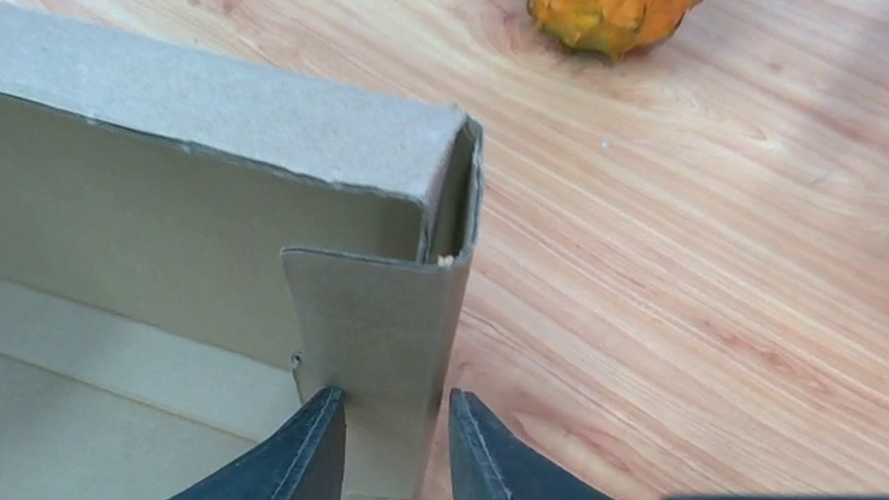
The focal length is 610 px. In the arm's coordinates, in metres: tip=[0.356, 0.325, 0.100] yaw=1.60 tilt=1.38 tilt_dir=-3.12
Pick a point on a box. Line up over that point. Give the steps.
Box: at (173, 219)
Spot straight below the gripper: (375, 426)
Gap right in the picture ≈ -0.055 m
Gap up in the picture ≈ 0.050 m
Picture right, in the arm's axes = (cos(yaw), sin(yaw)) = (cos(1.60), sin(1.60)) = (-0.029, 1.000)
Picture up, in the arm's axes = (-sin(yaw), cos(yaw)) = (-1.000, -0.029)
Move = gap right × picture right + gap up × picture up = -0.055 × (-0.029, 1.000) + 0.050 × (-1.000, -0.029) = (-0.048, -0.056) m
Target = tip + move = (0.356, 0.325) + (-0.048, -0.056) = (0.308, 0.269) m
Length of the move = √((-0.048)² + (-0.056)²) = 0.074 m
Already lined up (within 0.02 m)? 0.074 ≥ 0.02, so no
